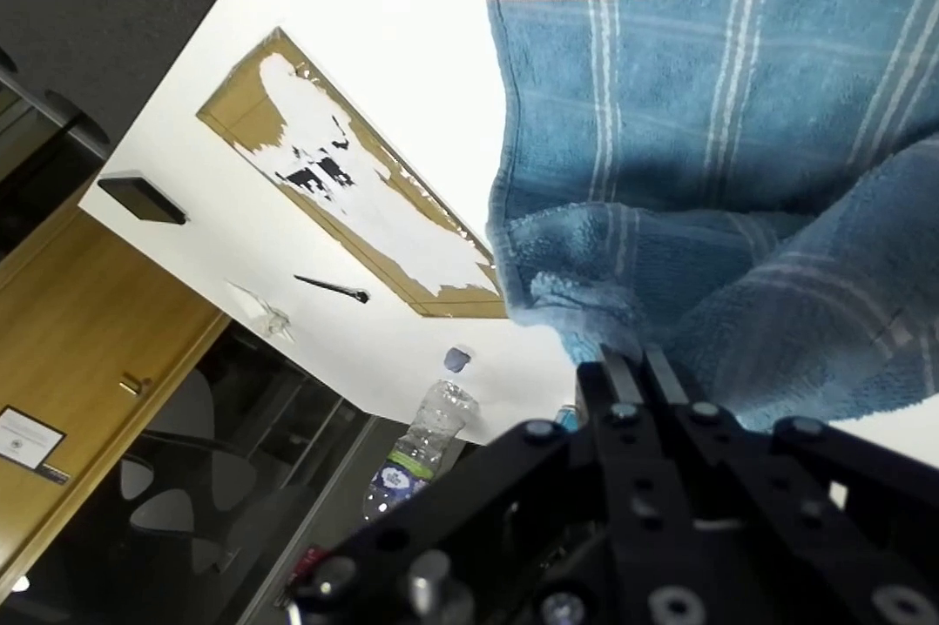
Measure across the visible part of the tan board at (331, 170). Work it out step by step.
Actual size ~ 29.2 cm
Edges: (234, 67), (468, 317)
Size in pixels = sqrt((468 - 234)**2 + (317 - 67)**2) = 342 px
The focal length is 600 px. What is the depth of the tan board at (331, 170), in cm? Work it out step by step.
Distance = focal length * actual size / size in pixels = 600 * 29.2 / 342 = 51.2 cm
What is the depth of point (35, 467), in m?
2.923
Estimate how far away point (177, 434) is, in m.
3.349
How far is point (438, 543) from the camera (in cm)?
9.0
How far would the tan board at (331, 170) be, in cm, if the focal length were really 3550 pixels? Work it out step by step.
Distance = focal length * actual size / size in pixels = 3550 * 29.2 / 342 = 303.1 cm
